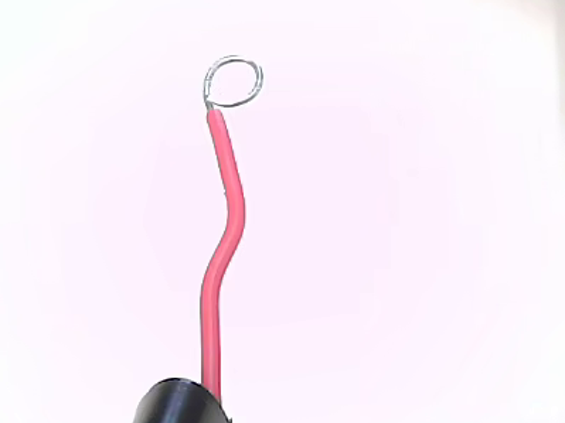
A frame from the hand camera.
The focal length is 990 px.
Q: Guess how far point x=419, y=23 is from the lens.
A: 35.0 centimeters
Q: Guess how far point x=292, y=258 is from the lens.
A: 30.9 centimeters
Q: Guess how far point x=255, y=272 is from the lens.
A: 30.8 centimeters
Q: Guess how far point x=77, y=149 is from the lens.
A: 34.2 centimeters
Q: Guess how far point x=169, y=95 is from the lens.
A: 34.8 centimeters
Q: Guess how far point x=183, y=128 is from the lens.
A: 34.0 centimeters
